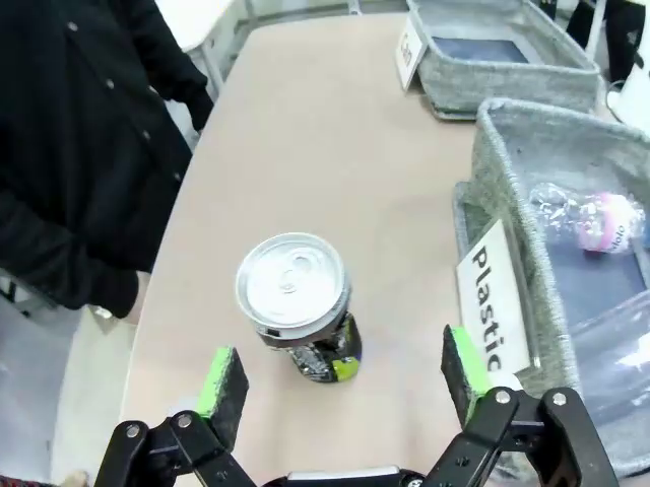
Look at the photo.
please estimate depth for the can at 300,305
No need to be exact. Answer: Approx. 171mm.
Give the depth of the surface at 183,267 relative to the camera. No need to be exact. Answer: Approx. 348mm.
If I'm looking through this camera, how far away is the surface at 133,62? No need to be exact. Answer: Approx. 422mm.
